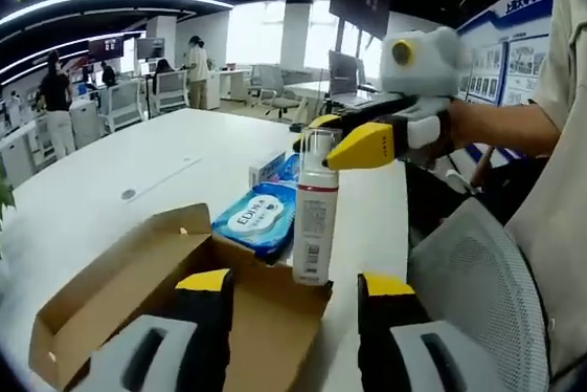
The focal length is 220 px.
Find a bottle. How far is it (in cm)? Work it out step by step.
Location: (316, 208)
Opposite edges: (296, 205), (335, 208)
Apparent size = sqrt((335 - 296)**2 + (208 - 205)**2) = 39 px
Physical size ~ 2.6 cm
Distance = focal length * physical size / apparent size = 220 * 2.6 / 39 = 14.7 cm
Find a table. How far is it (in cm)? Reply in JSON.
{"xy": [109, 181], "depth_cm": 44.3}
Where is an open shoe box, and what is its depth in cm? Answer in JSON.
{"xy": [162, 292], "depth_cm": 17.1}
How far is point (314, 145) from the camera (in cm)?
14.3
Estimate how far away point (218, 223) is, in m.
0.332
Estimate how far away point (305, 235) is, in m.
0.148
